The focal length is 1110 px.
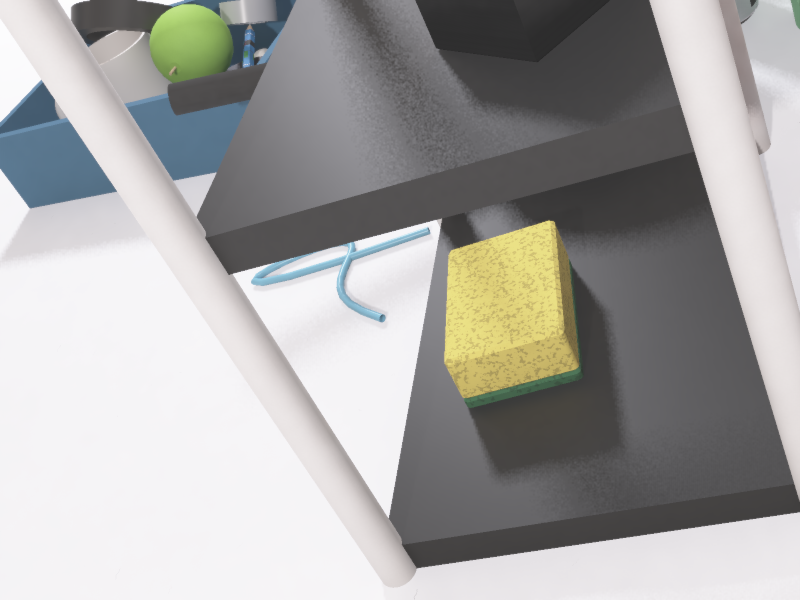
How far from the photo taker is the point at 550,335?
51.3cm

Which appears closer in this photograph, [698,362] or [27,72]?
[698,362]

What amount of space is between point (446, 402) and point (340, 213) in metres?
0.199

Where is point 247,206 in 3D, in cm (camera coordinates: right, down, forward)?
(-5.5, -3.4, 40.0)

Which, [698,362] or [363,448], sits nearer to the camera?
[698,362]

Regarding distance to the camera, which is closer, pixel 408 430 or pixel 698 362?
pixel 698 362

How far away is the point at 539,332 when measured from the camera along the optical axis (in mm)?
515

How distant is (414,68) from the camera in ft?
1.416

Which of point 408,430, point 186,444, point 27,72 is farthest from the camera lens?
point 27,72

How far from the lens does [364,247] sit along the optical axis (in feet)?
2.406

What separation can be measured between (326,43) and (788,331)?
0.234m

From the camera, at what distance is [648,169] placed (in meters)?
0.638

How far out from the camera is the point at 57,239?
943 mm

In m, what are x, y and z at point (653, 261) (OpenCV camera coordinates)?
(0.131, -0.020, 0.574)

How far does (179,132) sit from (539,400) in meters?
0.479

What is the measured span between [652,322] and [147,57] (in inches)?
23.69

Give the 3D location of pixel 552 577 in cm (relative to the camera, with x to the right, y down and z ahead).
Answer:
(6.5, 11.8, 47.1)

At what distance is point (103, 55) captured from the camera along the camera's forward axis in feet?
3.354

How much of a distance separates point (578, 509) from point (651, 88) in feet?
0.647

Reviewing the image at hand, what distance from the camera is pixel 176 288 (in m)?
0.794

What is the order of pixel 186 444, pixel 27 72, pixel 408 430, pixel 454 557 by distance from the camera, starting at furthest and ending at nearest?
pixel 27 72
pixel 186 444
pixel 408 430
pixel 454 557

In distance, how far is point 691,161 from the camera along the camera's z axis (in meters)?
0.627

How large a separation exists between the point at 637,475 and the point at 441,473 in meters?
0.095
